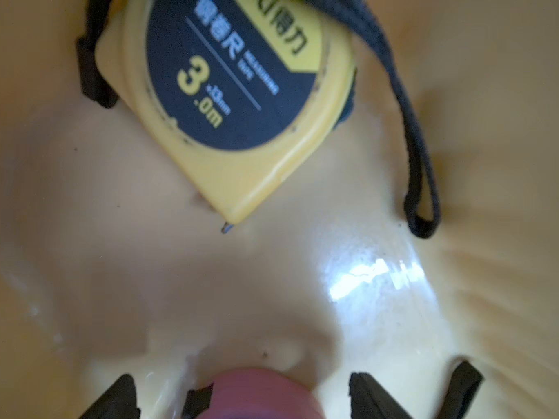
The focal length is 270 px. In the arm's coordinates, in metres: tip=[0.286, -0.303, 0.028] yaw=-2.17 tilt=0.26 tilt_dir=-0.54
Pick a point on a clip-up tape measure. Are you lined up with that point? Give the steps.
Clip-up tape measure: pixel (232, 75)
Spot straight below the gripper: (240, 392)
Gap right in the picture ~ -0.002 m
Gap up in the picture ~ 0.090 m
Picture right, in the arm's axes = (cos(yaw), sin(yaw)) = (cos(-2.17), sin(-2.17)) = (-0.564, -0.826)
Picture up, in the arm's axes = (-sin(yaw), cos(yaw)) = (0.826, -0.564)
Move = gap right * picture right + gap up * picture up = -0.002 * (-0.564, -0.826) + 0.090 * (0.826, -0.564) = (0.075, -0.049) m
Target = tip + move = (0.286, -0.303) + (0.075, -0.049) = (0.361, -0.352) m
Length of the move = sqrt(0.075**2 + (-0.049)**2) = 0.090 m
Lined up (within 0.02 m)? 0.090 >= 0.02, so no
